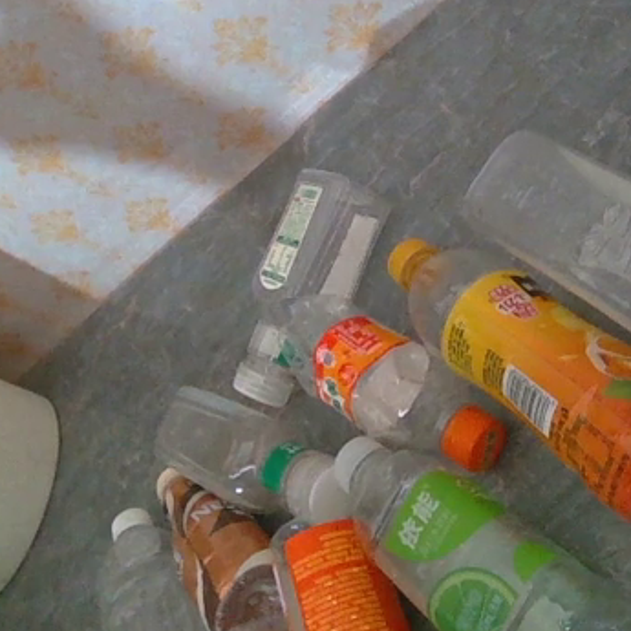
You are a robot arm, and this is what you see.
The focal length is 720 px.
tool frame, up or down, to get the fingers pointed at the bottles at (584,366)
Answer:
down
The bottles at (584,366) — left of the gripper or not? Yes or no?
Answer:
no
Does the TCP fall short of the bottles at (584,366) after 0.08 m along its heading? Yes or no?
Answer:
yes
